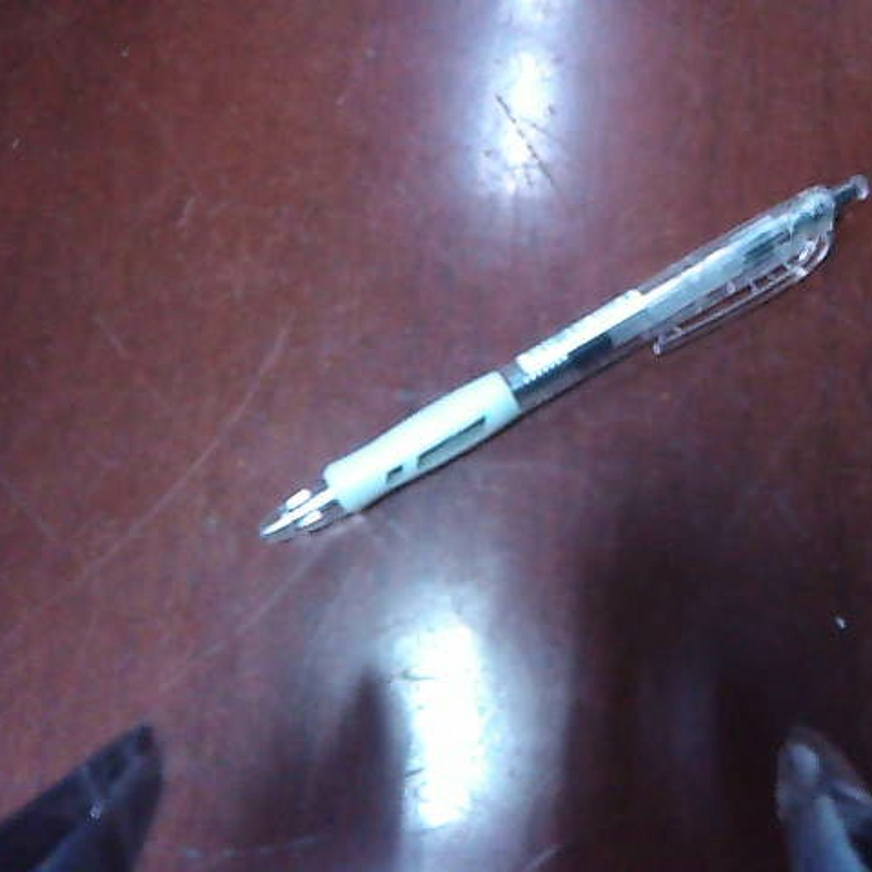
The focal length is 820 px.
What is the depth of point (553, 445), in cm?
17.1
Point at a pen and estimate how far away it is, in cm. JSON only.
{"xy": [763, 255], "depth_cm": 17.3}
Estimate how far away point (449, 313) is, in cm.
18.0
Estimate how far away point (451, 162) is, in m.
0.19
